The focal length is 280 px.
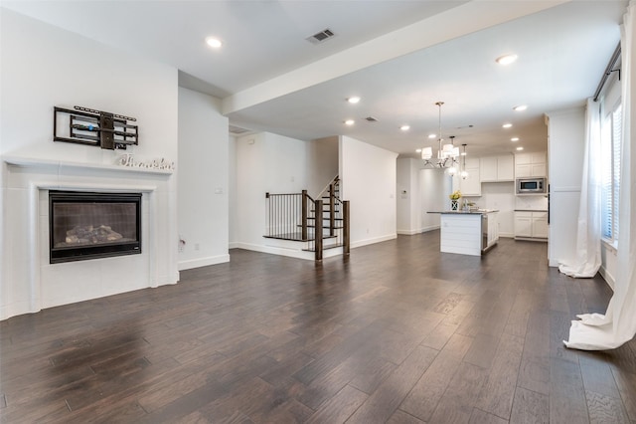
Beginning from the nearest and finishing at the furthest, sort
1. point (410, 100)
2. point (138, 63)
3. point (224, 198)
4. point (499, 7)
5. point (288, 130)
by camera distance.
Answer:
point (499, 7), point (138, 63), point (410, 100), point (224, 198), point (288, 130)

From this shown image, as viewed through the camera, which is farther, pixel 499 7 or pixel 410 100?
pixel 410 100

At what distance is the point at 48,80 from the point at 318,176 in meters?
6.14

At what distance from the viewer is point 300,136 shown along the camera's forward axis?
7.38 meters

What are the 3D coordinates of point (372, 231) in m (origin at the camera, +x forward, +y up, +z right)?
(8.17, -0.56, 1.55)

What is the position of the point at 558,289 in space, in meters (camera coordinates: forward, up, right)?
(3.72, -1.01, 3.15)

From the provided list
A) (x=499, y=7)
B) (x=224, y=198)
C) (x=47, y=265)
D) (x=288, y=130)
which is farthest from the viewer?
(x=288, y=130)

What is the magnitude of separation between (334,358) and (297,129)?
17.9 feet

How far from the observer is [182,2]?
2.75 metres

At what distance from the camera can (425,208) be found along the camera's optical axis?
11547 mm

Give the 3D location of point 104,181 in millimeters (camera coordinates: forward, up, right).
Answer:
(3461, 368, -2591)

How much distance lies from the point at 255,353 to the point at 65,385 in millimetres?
1161

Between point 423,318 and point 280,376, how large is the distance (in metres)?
1.59

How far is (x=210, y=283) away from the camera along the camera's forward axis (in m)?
4.06

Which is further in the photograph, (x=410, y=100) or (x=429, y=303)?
(x=410, y=100)

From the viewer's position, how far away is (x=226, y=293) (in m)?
3.61

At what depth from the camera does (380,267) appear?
198 inches

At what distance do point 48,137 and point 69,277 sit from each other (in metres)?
1.56

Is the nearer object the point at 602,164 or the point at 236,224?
the point at 602,164

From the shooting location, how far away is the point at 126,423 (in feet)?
4.74

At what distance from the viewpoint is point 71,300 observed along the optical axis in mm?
3254

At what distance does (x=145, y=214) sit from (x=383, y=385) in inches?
142

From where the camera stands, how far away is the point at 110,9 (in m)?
2.86
